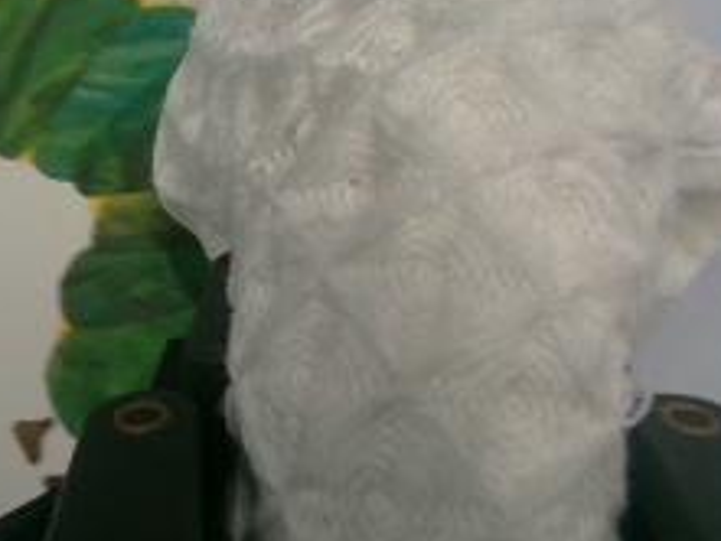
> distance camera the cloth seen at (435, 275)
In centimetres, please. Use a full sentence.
Looking through the camera, the cloth seen at (435, 275) is about 6 centimetres away.
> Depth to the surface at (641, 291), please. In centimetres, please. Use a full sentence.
In camera coordinates, the surface at (641, 291) has a depth of 7 centimetres.
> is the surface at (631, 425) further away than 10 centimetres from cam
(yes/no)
No
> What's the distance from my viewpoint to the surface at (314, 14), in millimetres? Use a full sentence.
In camera coordinates, the surface at (314, 14) has a depth of 74 millimetres.
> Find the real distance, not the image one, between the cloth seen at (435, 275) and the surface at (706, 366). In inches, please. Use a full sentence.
The direct distance between the cloth seen at (435, 275) and the surface at (706, 366) works out to 3 inches.
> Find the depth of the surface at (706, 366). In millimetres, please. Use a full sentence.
The camera is separated from the surface at (706, 366) by 127 millimetres.
